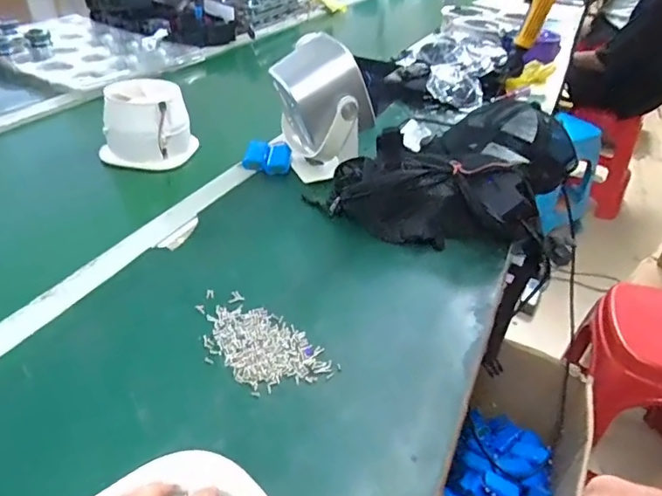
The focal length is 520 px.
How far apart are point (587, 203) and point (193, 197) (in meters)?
1.847

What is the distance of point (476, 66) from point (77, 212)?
917mm

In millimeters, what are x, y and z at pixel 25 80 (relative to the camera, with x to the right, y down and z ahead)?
(-618, -339, 1056)

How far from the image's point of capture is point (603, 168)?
211.9 cm

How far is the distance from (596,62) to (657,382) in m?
1.354

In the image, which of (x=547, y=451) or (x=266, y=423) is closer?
(x=266, y=423)

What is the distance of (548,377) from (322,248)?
623 millimetres

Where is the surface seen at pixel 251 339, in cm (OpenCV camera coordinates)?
(-7.9, 9.0, 51.4)

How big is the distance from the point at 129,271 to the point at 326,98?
14.04 inches

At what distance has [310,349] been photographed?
509 mm

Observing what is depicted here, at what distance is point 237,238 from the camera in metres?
0.663

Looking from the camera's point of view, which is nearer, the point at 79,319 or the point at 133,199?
the point at 79,319

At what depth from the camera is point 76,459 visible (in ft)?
1.360

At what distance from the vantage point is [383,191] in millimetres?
684

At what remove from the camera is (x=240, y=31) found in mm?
1485

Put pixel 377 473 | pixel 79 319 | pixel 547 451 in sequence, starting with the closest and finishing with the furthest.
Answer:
pixel 377 473 → pixel 79 319 → pixel 547 451

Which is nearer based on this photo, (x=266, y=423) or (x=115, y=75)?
(x=266, y=423)

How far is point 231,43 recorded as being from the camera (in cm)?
135.2

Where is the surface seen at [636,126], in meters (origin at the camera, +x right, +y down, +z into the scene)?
(1.160, -0.463, 1.980)

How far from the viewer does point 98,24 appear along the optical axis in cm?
135.6

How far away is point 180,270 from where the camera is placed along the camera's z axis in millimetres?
598

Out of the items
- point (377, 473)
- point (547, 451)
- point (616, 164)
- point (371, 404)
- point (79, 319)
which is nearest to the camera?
point (377, 473)

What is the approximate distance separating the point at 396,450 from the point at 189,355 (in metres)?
0.210
